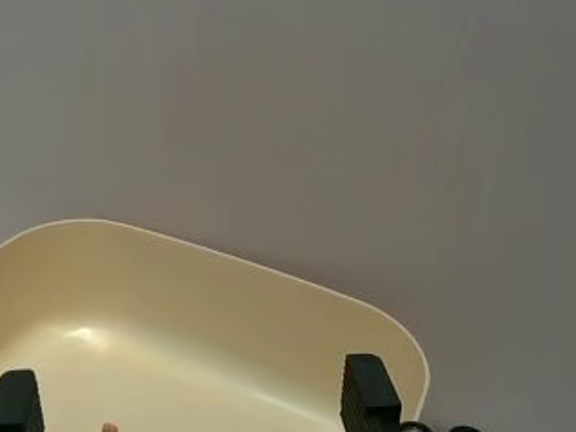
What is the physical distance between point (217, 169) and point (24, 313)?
15.4cm

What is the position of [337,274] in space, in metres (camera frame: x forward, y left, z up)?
(0.411, -0.026, -0.033)

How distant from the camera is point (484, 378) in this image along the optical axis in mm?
412

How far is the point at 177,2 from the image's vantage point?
1.198 feet

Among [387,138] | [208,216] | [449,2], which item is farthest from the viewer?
[208,216]

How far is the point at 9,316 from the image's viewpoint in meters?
0.418

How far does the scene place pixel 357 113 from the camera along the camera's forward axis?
0.366 meters

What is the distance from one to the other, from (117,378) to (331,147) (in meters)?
0.193

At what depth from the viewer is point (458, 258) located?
0.385 metres

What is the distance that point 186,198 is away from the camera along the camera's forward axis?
41.8 centimetres

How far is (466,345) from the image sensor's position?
40.6 cm

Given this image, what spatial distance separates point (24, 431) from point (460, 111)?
0.262 metres

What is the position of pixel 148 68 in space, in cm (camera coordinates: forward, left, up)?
(38.7, 7.7, 8.1)

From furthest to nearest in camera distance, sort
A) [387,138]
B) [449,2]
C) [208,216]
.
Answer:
[208,216] > [387,138] > [449,2]

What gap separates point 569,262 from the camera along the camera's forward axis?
36.8 cm

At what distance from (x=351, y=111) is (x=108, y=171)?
154 millimetres

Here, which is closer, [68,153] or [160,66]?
[160,66]

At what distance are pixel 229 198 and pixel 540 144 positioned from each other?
0.162m

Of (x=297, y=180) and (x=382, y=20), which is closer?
(x=382, y=20)

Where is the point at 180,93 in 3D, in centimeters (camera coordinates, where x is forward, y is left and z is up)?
(38.8, 5.9, 6.7)

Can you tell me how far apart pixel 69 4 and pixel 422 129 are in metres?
0.200

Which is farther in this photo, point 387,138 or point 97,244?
point 97,244

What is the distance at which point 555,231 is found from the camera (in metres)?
0.364
